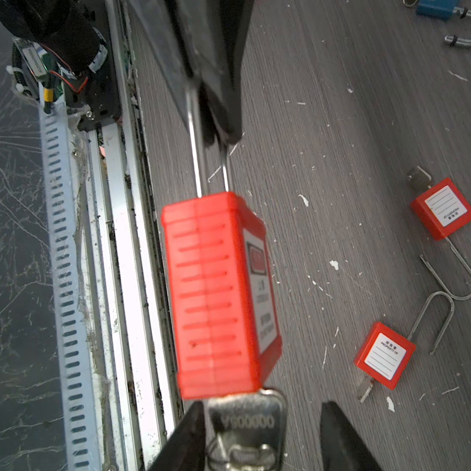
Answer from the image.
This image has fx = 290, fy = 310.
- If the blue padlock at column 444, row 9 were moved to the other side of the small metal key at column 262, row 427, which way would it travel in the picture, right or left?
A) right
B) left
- B) left
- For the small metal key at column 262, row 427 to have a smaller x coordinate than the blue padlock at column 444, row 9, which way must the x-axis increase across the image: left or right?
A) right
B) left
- A) right
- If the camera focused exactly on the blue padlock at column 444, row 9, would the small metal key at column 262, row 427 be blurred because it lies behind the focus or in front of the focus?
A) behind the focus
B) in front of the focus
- B) in front of the focus
